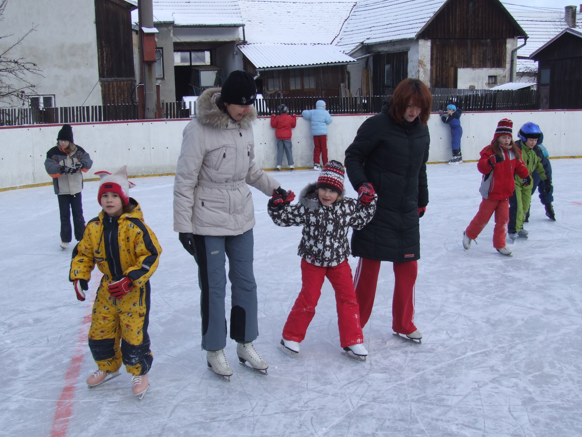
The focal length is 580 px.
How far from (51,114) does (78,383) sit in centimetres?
885

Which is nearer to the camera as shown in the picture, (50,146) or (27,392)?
(27,392)

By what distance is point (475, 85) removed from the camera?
21.6m

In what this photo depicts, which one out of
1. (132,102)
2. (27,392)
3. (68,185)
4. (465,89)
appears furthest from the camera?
(465,89)

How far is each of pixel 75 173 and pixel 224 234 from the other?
3.31 metres

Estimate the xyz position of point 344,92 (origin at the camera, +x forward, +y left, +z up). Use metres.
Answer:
(20.06, -1.88, 4.40)

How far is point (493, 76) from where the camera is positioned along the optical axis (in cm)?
2180

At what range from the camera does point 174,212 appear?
2684mm

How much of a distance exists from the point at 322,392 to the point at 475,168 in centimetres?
923

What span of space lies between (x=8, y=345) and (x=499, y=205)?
3.95 m

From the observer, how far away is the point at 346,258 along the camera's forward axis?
9.99 ft

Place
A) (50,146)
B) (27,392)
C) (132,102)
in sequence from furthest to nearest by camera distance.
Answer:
(132,102), (50,146), (27,392)

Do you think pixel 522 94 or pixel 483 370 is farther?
pixel 522 94

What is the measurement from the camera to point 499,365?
296 centimetres

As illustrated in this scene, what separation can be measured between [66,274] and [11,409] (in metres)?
2.30

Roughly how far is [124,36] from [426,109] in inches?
600

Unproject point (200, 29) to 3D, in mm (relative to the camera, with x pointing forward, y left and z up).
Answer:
(20438, 3205, 6694)

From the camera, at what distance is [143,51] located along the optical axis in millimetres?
11422

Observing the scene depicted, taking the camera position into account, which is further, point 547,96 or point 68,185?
point 547,96

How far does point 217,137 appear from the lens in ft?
8.91

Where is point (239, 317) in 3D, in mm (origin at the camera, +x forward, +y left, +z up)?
(2904, 262, -500)

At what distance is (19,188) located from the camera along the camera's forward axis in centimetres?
956

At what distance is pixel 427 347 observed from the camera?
3219 mm
